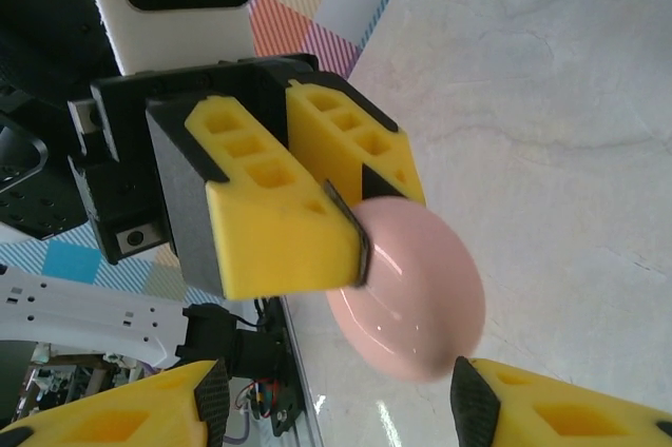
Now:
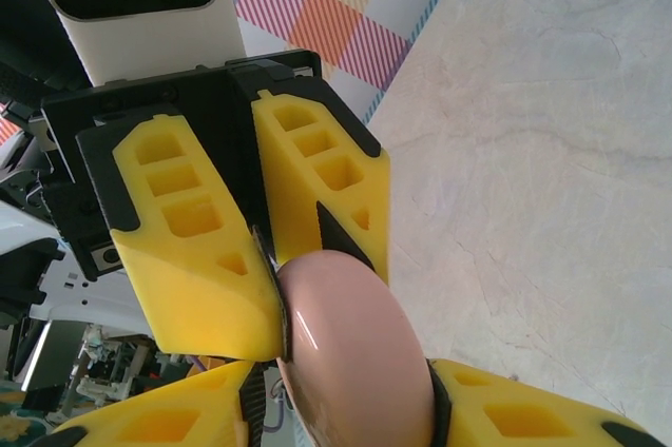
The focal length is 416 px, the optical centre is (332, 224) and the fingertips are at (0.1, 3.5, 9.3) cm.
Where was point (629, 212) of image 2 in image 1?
[568, 198]
